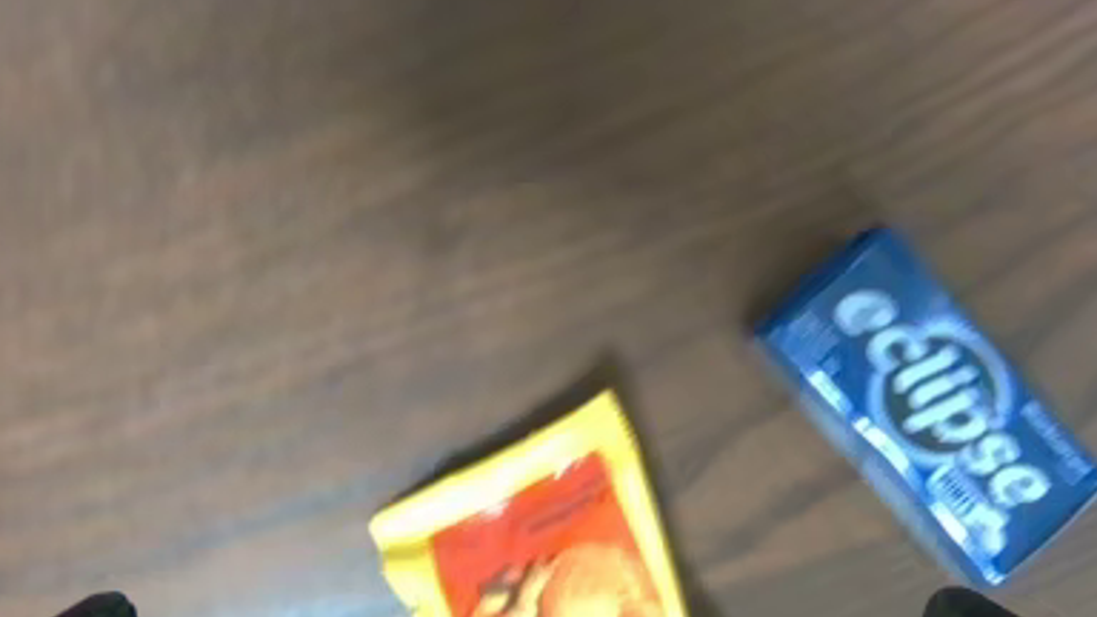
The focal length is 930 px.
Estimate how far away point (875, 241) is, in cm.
20.8
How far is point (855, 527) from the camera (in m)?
0.227
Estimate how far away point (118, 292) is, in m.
0.224
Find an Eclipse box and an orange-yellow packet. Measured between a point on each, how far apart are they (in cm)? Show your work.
Eclipse box: pixel (932, 401), depth ≈ 20.5 cm
Orange-yellow packet: pixel (584, 589), depth ≈ 20.0 cm
Gap across the image ≈ 8.8 cm
Depth gap = 20.5 - 20.0 = 0.5 cm
Total distance = √(gap across the image² + depth gap²) = √(8.8² + 0.5²) = 8.8 cm
